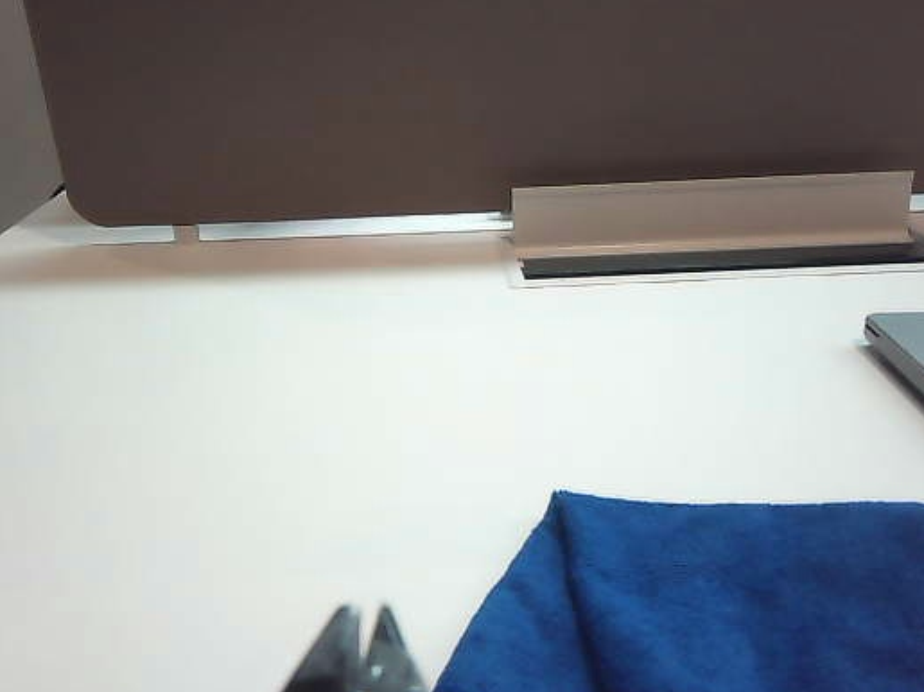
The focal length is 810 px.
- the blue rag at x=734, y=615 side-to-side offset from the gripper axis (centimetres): right by 12.0
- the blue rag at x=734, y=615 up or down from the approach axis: down
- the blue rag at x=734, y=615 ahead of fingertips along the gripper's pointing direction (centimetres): 15.7
